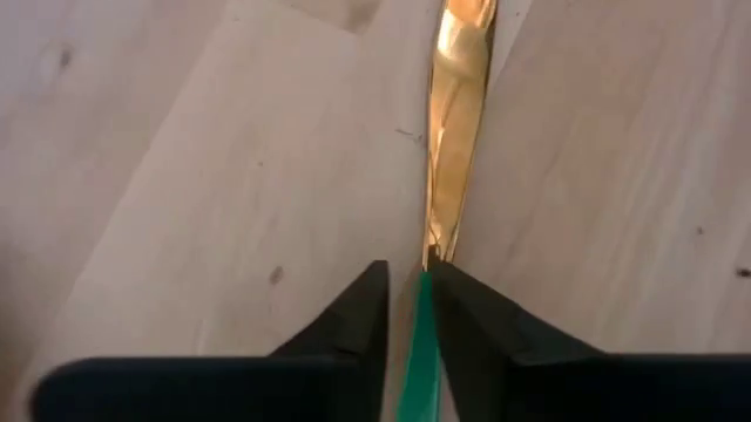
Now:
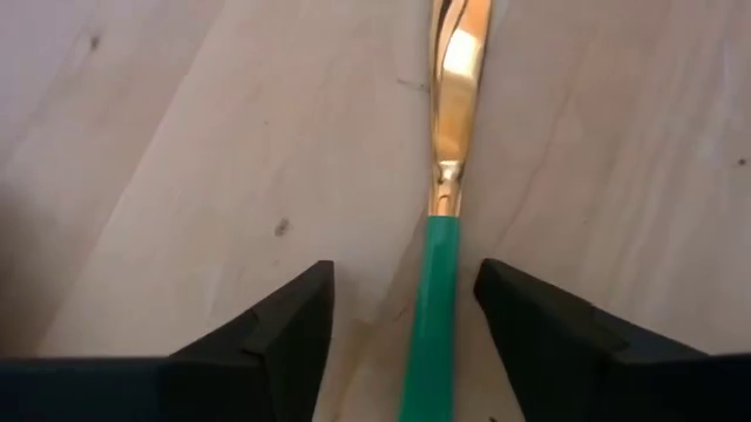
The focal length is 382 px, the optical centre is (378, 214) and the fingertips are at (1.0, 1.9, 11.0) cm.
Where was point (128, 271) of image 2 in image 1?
[114, 314]
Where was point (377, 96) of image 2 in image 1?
[375, 148]
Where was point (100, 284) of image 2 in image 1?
[84, 326]
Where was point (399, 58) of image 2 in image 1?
[397, 105]
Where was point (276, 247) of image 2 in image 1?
[270, 295]
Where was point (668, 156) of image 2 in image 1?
[638, 224]
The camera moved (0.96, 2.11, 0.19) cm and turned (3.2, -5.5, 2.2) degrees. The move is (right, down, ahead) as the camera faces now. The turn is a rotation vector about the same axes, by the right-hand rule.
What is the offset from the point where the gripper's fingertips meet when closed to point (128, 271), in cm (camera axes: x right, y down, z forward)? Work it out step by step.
Match in image 1: (114, 314)
Lens distortion: small
Without the rotation = (114, 314) rotated by (-3.2, 5.5, -2.2) degrees = (165, 340)
Parallax in y = 340 - 271 = 69 px
Pixels from centre = 340 - 214 = 126 px
Depth = (focal length * move down - pixels from centre * move ahead) / parallax = (382 * 2.11 - 126 * 0.19) / 69 = (806.02 - 23.94) / 69 = 782.08 / 69 = 11.3 cm
Right of the camera = (x - centre x) * depth / focal length = (128 - 378) * 11.3 / 382 = -7.4 cm
Down from the camera = (y - centre y) * depth / focal length = (271 - 214) * 11.3 / 382 = 1.7 cm
Offset = (right, down, depth) - fingertips = (-7.4, 1.7, 11.3) - (1.0, 1.9, 11.0) = (-8.4, -0.2, 0.3) cm
Between the fingers? no
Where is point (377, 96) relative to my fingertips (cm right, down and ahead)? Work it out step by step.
Match in image 1: (375, 148)
Lens distortion: small
Without the rotation = (375, 148) rotated by (-3.2, 5.5, -2.2) degrees = (410, 169)
Parallax in y = 169 - 96 = 73 px
Pixels from centre = 169 - 214 = -45 px
Depth = (focal length * move down - pixels from centre * move ahead) / parallax = (382 * 2.11 - (-45) * 0.19) / 73 = (806.02 - (-8.55)) / 73 = 814.57 / 73 = 11.2 cm
Right of the camera = (x - centre x) * depth / focal length = (377 - 378) * 11.2 / 382 = 0.0 cm
Down from the camera = (y - centre y) * depth / focal length = (96 - 214) * 11.2 / 382 = -3.5 cm
Offset = (right, down, depth) - fingertips = (0.0, -3.5, 11.2) - (1.0, 1.9, 11.0) = (-1.0, -5.4, 0.2) cm
Between the fingers? no
